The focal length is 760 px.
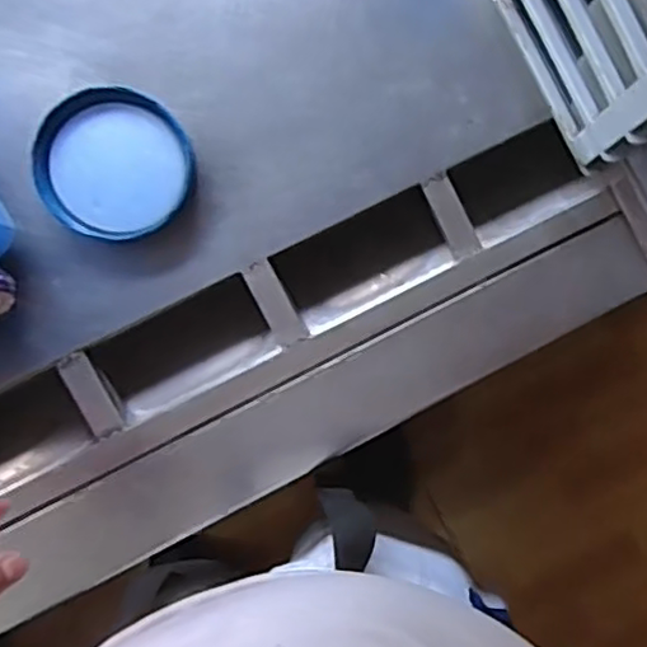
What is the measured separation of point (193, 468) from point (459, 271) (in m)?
0.336

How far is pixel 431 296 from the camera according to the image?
69.5 centimetres

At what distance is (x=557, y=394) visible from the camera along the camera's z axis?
1289 mm

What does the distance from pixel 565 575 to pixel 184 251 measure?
972mm

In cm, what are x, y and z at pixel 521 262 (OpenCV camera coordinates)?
(18.6, -5.6, 67.5)

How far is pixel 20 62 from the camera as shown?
0.717 m

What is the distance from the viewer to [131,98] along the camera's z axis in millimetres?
700

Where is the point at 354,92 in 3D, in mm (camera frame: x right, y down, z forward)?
(36, -206, 696)

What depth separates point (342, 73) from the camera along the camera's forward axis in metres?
0.697

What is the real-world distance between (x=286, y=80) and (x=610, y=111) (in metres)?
0.289

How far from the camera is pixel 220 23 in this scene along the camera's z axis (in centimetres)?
70.9

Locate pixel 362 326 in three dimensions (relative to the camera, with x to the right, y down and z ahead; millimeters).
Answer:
(44, 3, 704)

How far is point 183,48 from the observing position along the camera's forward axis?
71.1 cm

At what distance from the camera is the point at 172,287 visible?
71.5cm

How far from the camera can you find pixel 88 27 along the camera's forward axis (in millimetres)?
721
